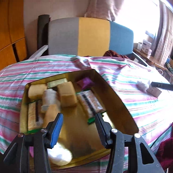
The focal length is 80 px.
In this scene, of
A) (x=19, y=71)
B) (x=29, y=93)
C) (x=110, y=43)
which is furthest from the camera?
(x=110, y=43)

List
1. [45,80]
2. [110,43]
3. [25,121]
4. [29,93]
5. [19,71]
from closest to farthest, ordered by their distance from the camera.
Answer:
1. [25,121]
2. [29,93]
3. [45,80]
4. [19,71]
5. [110,43]

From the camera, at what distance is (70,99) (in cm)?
21.7

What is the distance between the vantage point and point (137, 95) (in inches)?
12.65

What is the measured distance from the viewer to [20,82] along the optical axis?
0.312 m

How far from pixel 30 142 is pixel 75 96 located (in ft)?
0.563

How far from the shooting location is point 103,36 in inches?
33.03

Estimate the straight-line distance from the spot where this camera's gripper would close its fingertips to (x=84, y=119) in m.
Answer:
0.106

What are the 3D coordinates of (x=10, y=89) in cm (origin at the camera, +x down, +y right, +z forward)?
(0.4, -36.6, 27.2)

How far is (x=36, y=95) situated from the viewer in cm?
22.6

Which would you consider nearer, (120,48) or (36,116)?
(36,116)

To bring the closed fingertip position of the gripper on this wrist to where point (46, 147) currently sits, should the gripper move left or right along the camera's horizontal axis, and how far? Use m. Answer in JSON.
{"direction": "left", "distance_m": 0.023}

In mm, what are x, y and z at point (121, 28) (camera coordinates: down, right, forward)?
(-751, 472, 794)

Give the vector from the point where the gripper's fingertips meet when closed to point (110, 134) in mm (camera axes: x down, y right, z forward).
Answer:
(4, 38, -56)

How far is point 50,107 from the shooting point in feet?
0.511

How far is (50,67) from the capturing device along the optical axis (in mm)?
412

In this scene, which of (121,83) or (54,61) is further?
(54,61)

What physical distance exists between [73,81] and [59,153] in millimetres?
261

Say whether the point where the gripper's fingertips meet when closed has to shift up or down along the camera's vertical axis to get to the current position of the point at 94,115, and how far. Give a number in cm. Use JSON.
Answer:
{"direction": "down", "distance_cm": 3.2}

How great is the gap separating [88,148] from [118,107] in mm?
144

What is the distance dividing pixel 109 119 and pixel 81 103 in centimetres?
9.6

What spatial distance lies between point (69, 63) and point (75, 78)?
0.563 feet

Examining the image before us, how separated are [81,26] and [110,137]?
3.386ft

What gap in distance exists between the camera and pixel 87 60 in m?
0.457

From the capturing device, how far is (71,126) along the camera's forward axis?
0.654 ft

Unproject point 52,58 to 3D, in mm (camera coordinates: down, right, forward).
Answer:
(-185, -212, 466)

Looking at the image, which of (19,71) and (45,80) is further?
(19,71)
